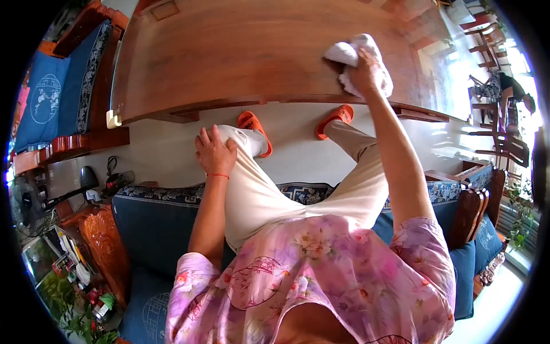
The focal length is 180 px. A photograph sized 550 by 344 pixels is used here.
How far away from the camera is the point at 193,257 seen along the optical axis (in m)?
0.248

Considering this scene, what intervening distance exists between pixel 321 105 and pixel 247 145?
1.810 feet

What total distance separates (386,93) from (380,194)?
29.3cm

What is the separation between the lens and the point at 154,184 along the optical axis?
91.3 centimetres

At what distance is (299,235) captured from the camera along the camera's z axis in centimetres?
30.5

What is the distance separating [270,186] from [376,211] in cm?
33.9

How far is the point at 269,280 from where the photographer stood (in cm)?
20.7

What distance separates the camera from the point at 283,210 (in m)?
0.459

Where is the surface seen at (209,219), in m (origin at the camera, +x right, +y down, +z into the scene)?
(-0.150, 0.108, 0.356)

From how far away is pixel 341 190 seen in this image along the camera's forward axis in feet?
1.645

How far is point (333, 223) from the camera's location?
0.309m

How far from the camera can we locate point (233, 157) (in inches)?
16.53

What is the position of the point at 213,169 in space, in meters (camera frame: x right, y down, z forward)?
(-0.153, -0.001, 0.397)

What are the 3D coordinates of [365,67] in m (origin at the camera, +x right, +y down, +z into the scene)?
(0.201, -0.237, 0.317)

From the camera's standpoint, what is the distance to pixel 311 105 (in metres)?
0.882
